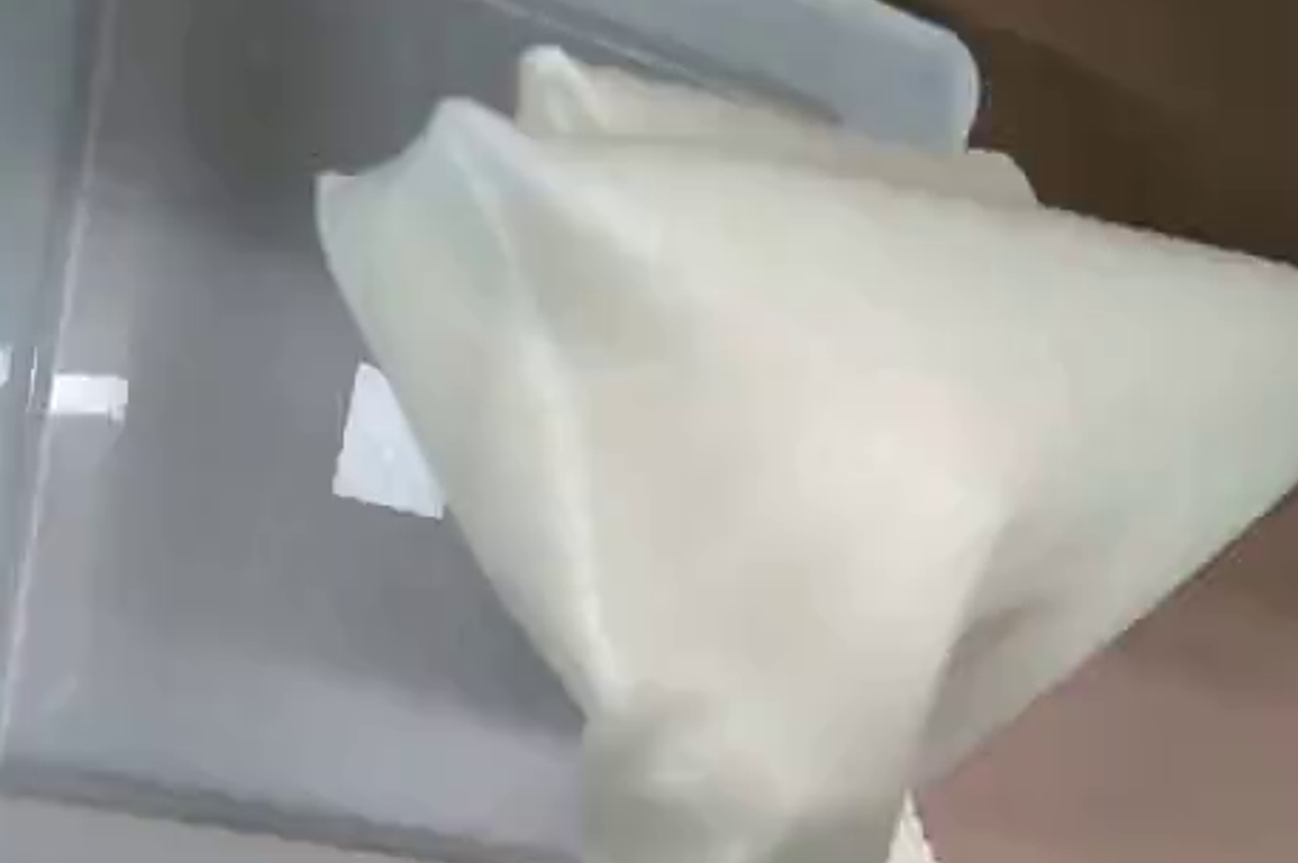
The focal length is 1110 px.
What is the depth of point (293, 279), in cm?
34.4
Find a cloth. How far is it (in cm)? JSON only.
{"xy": [819, 441], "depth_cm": 12.2}
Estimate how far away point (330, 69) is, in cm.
32.9
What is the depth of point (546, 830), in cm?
42.1
